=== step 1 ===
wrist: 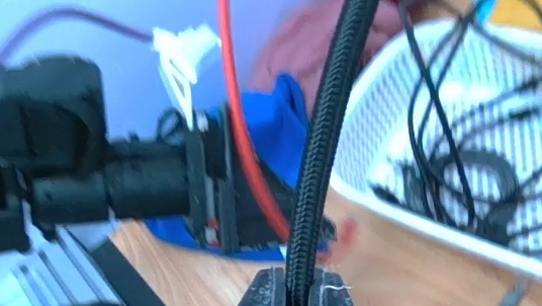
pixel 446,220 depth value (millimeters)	672
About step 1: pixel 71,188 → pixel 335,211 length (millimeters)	380
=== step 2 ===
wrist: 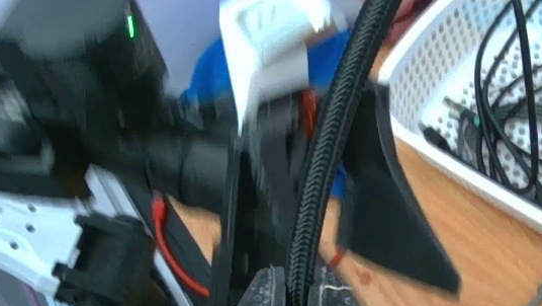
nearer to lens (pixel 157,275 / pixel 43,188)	pixel 43,188
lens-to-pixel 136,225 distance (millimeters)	565
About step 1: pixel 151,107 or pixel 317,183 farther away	pixel 151,107
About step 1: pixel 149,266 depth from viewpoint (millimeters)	810
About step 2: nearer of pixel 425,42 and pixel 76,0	pixel 76,0
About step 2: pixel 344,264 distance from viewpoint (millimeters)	627
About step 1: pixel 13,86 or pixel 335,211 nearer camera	pixel 13,86
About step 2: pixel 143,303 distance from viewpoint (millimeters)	583
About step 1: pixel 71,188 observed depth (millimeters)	448
